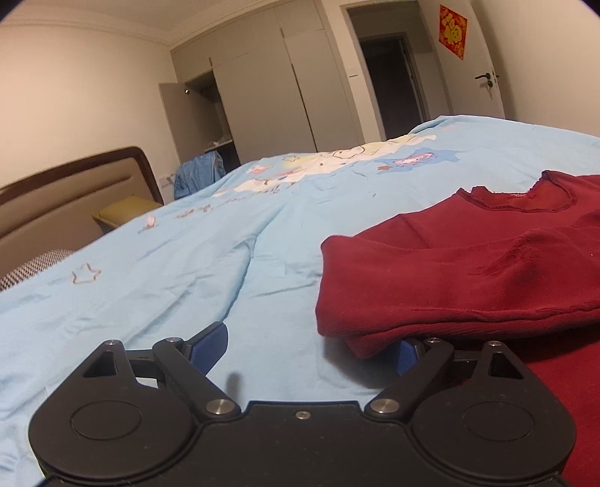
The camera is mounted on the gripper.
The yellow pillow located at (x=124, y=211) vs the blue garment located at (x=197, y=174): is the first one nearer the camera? yes
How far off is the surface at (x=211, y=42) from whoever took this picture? 2.30 meters
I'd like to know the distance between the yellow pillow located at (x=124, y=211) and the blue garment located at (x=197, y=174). 1.16 meters
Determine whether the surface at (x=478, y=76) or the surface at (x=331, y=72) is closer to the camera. the surface at (x=478, y=76)
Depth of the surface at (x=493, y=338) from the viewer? 0.10 meters
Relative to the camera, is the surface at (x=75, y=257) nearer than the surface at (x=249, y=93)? yes
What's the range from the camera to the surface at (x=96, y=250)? 0.62 meters
